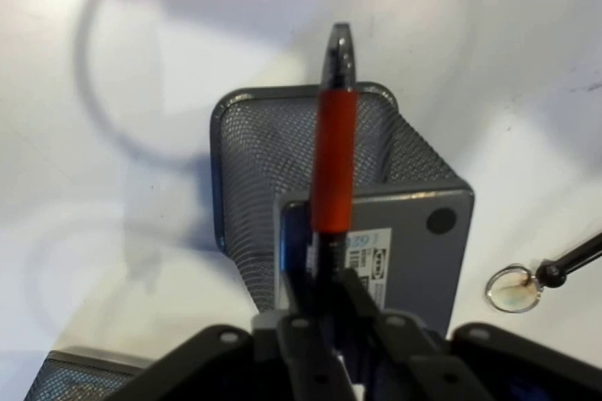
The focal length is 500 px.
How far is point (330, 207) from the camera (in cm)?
14.5
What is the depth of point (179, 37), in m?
0.234
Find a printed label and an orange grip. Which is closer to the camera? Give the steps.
Printed label: pixel (369, 243), depth ~ 17.2 cm
Orange grip: pixel (336, 118), depth ~ 13.8 cm
Compare the depths: 13.8 < 17.2
Closer: orange grip
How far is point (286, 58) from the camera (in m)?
0.244
